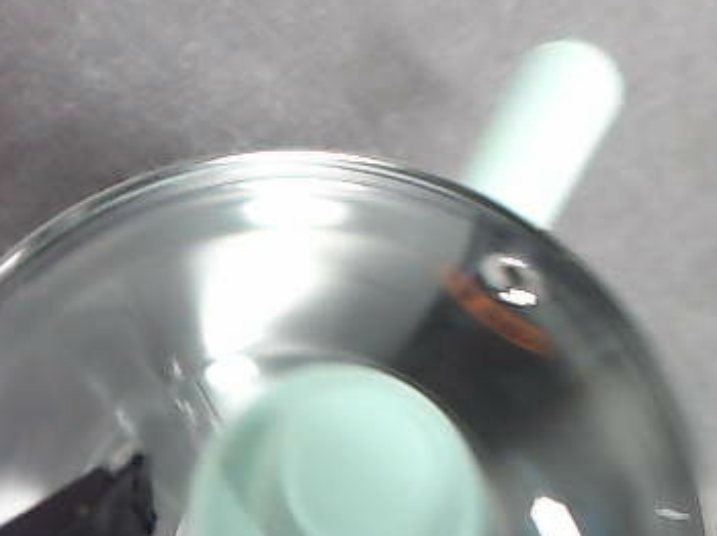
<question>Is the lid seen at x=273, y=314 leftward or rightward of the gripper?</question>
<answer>left</answer>
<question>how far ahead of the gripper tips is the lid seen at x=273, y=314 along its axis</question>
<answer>3.2 in</answer>
